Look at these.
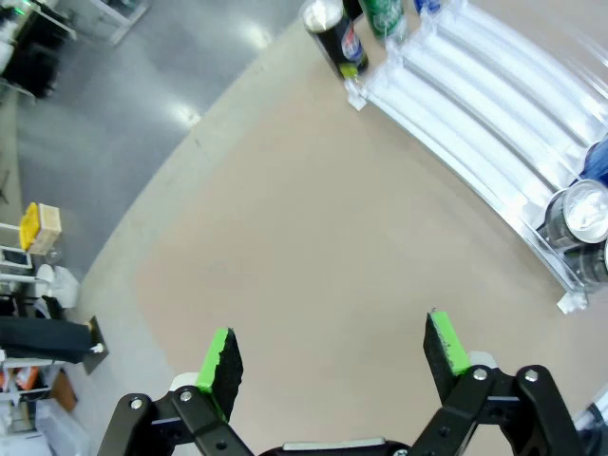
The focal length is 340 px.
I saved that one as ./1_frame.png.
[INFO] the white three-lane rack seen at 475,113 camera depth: 36.6cm
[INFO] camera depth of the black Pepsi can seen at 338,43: 36.5cm
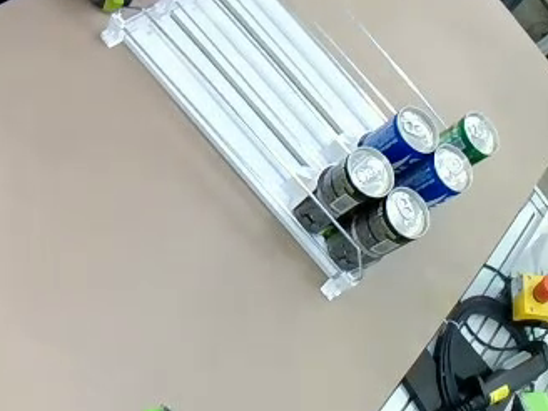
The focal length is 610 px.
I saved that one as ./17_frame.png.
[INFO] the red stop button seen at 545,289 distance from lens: 88.8cm
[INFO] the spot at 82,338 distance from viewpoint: 51.0cm
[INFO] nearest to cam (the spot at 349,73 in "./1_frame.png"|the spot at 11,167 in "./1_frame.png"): the spot at 349,73 in "./1_frame.png"
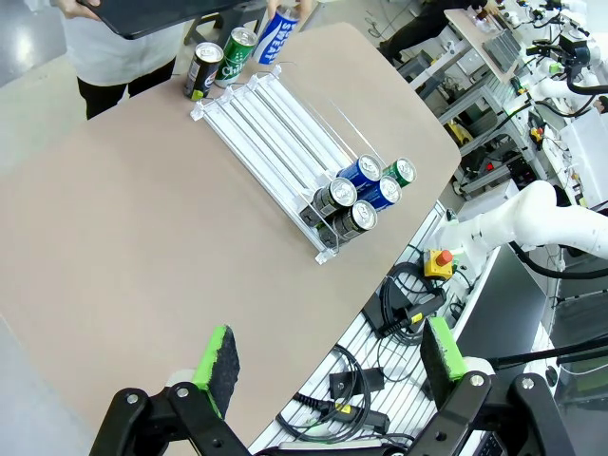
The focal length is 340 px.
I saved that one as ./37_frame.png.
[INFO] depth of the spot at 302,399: 68.0cm
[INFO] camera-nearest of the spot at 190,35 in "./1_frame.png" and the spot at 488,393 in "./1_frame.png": the spot at 488,393 in "./1_frame.png"
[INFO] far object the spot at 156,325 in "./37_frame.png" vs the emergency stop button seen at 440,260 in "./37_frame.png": the emergency stop button seen at 440,260 in "./37_frame.png"
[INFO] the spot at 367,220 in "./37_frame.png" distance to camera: 56.5cm
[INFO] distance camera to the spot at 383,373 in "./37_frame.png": 79.4cm
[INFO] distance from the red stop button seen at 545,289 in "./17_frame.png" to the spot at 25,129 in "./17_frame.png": 77.8cm
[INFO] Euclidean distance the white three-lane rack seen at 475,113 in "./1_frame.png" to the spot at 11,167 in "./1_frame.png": 470.8cm
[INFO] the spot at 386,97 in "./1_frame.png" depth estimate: 41.3cm
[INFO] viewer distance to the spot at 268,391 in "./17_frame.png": 56.9cm
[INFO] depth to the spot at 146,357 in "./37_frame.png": 45.0cm
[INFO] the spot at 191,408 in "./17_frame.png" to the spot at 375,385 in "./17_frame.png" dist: 20.7cm
